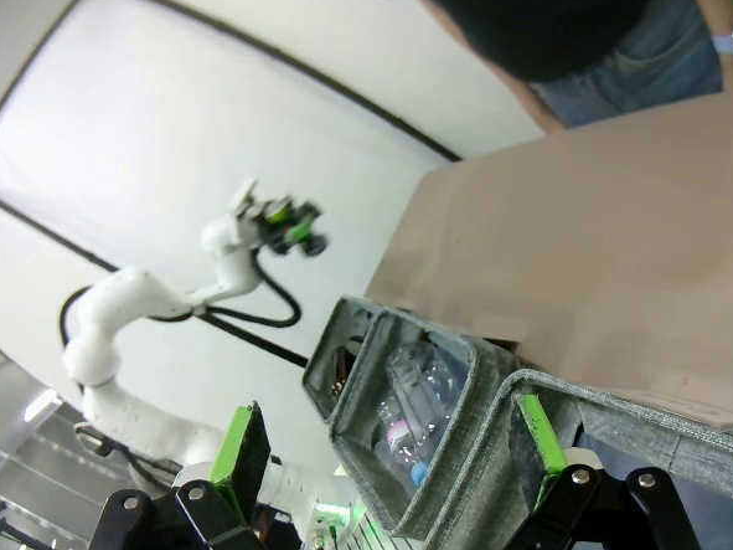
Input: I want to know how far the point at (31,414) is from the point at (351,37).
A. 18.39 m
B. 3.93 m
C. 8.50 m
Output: B
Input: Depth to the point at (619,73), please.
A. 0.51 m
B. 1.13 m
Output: A
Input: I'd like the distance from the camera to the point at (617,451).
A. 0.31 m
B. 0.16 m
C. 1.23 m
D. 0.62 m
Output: A
